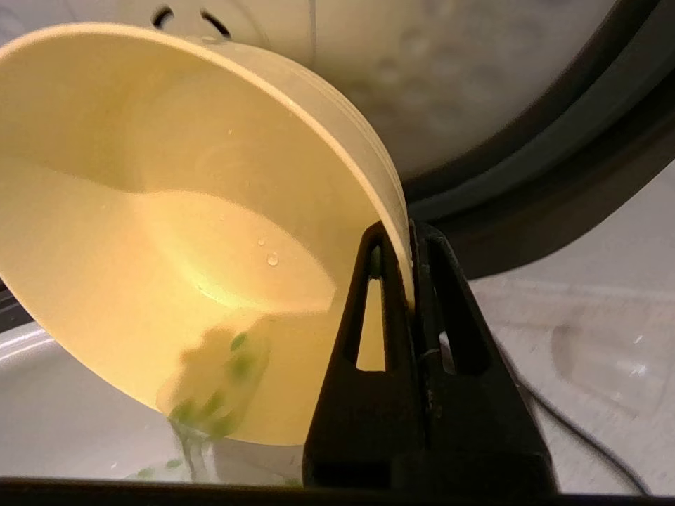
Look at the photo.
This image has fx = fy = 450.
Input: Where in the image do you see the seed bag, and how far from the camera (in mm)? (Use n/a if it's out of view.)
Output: n/a
Input: Report the point-to-point distance between the point at <145, 309> and the point at <96, 292>.
Output: 21 mm
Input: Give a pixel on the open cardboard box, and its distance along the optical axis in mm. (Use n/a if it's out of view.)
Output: n/a
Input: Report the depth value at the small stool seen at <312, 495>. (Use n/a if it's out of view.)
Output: n/a
